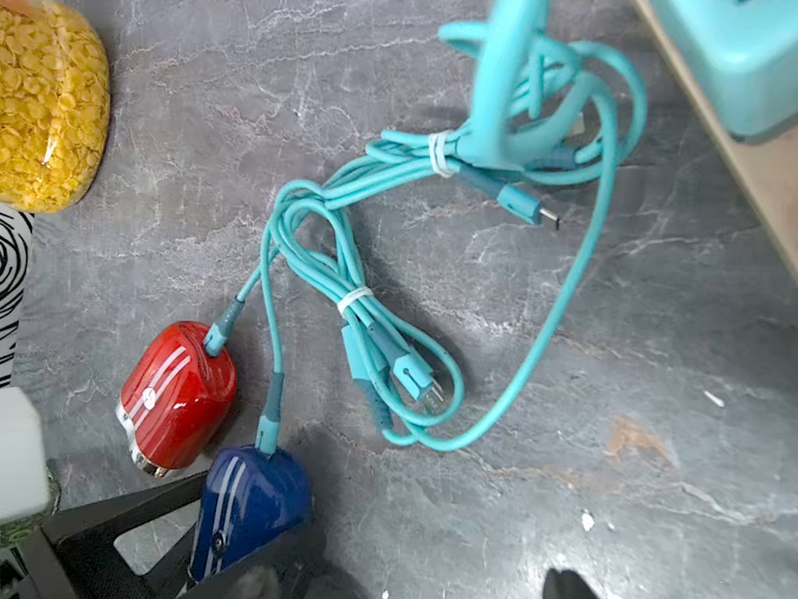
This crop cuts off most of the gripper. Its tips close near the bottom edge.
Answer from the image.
move to the teal charger in tool frame:
right by 5 centimeters, up by 8 centimeters, forward by 2 centimeters
